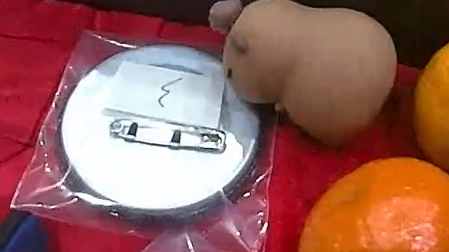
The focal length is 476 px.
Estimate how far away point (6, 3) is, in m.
0.16
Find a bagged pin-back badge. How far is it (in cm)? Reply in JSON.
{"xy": [157, 136], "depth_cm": 12.2}
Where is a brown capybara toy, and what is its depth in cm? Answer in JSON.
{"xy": [311, 66], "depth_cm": 10.9}
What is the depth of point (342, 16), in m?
0.11
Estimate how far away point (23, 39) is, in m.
0.15
